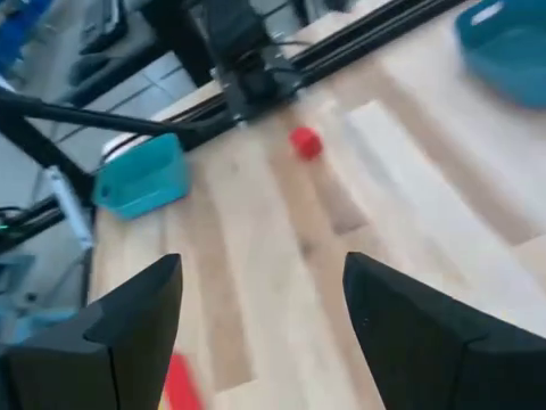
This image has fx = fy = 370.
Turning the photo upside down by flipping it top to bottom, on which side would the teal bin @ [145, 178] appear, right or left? left
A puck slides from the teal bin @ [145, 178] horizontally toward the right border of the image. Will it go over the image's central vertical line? yes
